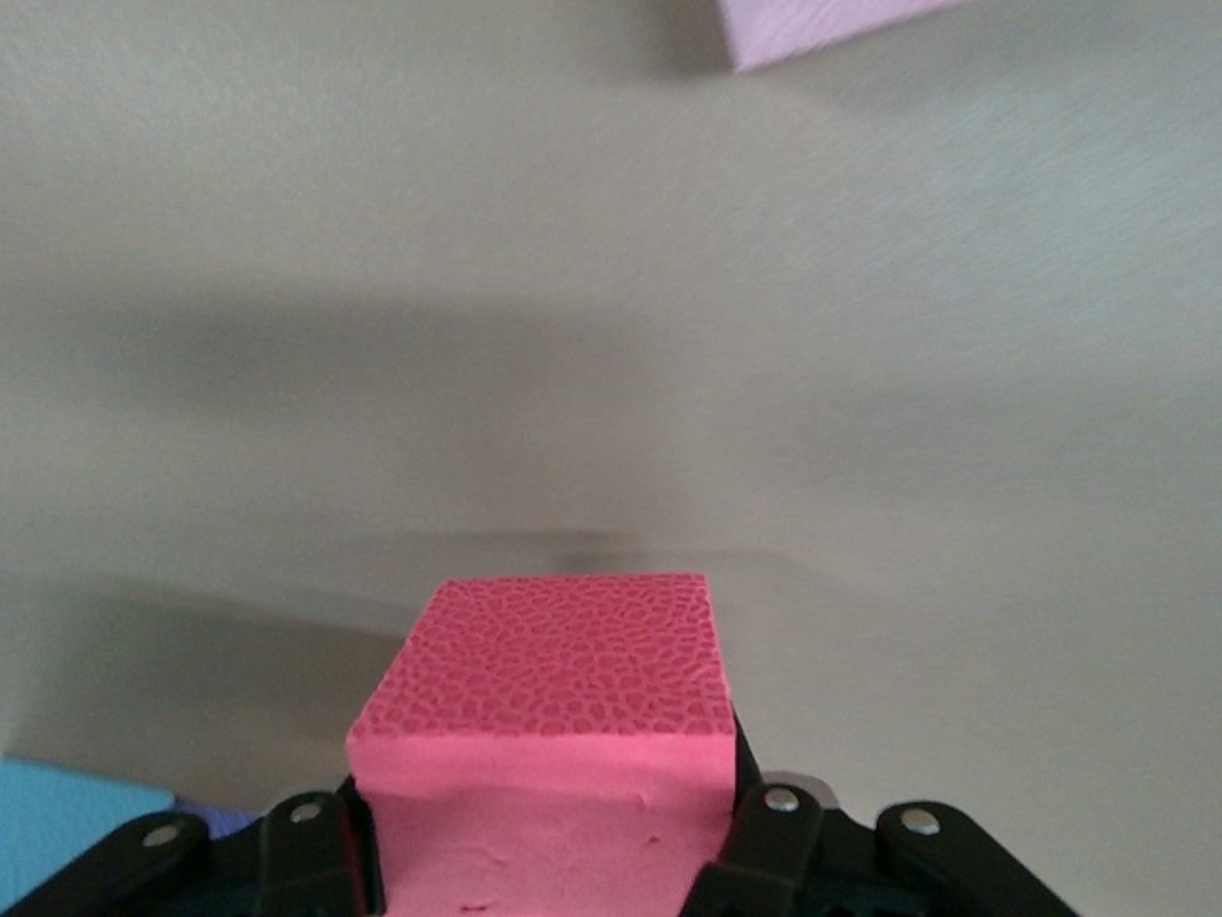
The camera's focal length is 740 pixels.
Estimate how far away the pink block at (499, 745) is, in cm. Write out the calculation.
Real size ≈ 5.9 cm
Edge pixels: (348, 745), (734, 745)
Size in the image = 734 - 348 = 386 px
Depth = focal length · real size / size in the image = 740 · 5.9 / 386 = 11.3 cm
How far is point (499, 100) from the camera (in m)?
0.181
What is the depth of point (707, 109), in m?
0.178
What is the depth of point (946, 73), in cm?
17.3
